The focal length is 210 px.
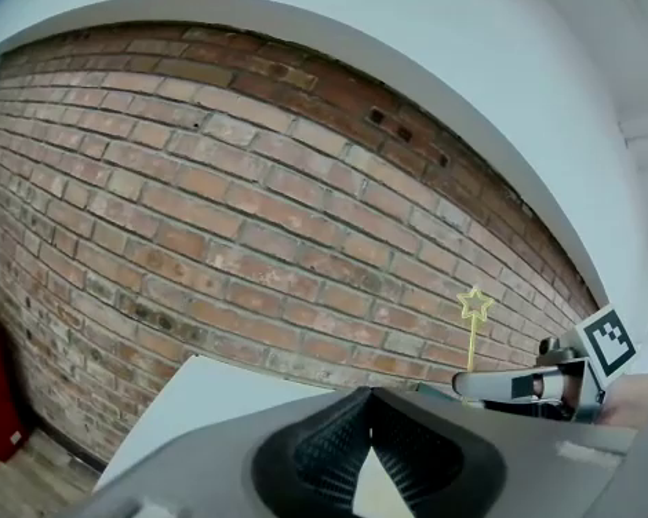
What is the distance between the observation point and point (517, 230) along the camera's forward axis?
487 millimetres

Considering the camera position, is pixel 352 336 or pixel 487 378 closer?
pixel 487 378

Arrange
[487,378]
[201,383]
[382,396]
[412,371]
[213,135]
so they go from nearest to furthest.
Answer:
[382,396] → [487,378] → [201,383] → [213,135] → [412,371]

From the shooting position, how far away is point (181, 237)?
39.7cm

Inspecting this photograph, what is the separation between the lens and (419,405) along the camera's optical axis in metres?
0.073

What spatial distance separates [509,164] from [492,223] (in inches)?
6.84

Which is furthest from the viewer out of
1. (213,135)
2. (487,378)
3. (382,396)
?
(213,135)

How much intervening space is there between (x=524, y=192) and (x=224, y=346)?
85.3 centimetres

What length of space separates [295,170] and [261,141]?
0.311ft

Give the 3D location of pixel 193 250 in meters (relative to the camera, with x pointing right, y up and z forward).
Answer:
(-0.261, 0.023, 0.400)

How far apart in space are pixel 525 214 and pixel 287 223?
727mm

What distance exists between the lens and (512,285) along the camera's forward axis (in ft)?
1.622

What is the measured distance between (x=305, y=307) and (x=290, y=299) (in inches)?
1.40

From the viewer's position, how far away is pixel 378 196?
43.6 centimetres

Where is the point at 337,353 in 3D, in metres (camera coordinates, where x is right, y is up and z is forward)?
(0.025, -0.212, 0.438)

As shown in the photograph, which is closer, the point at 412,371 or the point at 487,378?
the point at 487,378

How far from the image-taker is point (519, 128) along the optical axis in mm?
316

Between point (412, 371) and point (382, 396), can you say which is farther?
point (412, 371)

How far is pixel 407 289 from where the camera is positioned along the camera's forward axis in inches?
17.77

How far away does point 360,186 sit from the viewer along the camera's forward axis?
432 mm

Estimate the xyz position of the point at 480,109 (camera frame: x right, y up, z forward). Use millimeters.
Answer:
(290, 315, 303)

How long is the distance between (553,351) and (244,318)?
0.501 meters

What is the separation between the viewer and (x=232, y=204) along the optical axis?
1.333 feet
